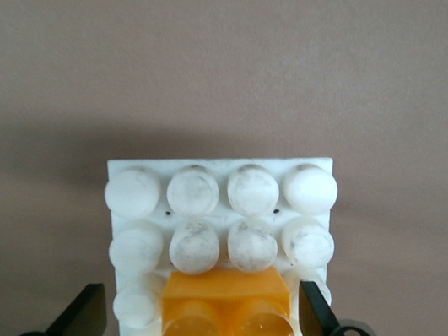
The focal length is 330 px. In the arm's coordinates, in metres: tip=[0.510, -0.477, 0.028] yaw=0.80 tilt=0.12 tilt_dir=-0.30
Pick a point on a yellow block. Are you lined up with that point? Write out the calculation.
Yellow block: at (226, 313)
Going straight down, the gripper lands at: (204, 288)
Offset right in the image ≈ 0.011 m
Offset up in the image ≈ -0.005 m
Image right, in the arm's axes = (cos(yaw), sin(yaw)) = (cos(0.80), sin(0.80)) = (0.697, 0.717)
Image up, in the arm's axes = (-sin(yaw), cos(yaw)) = (-0.717, 0.697)
Move = offset right · image right + offset up · image up = 0.011 · (0.697, 0.717) + (-0.005) · (-0.717, 0.697) = (0.011, 0.004) m
Target = tip + move = (0.510, -0.477) + (0.011, 0.004) = (0.521, -0.473) m
Length of the move = √(0.011² + 0.004²) = 0.012 m
Lined up (within 0.02 m)? 0.012 < 0.02, so yes
